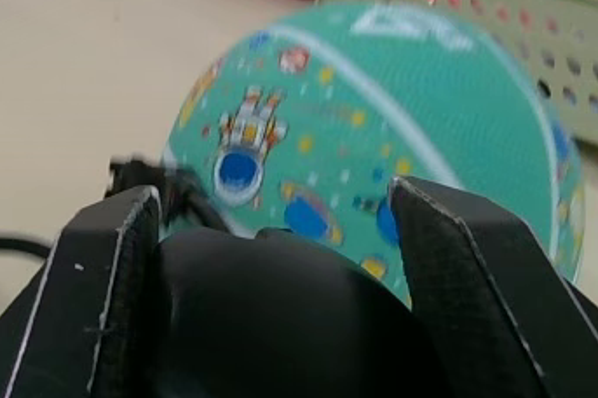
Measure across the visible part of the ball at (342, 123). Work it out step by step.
Physical span ~ 15.1 cm
Edges: (208, 69), (583, 220)
Span in pixels = sqrt((583 - 208)**2 + (220 - 69)**2) = 404 px
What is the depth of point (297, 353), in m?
0.07
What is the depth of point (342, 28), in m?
0.24
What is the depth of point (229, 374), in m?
0.07
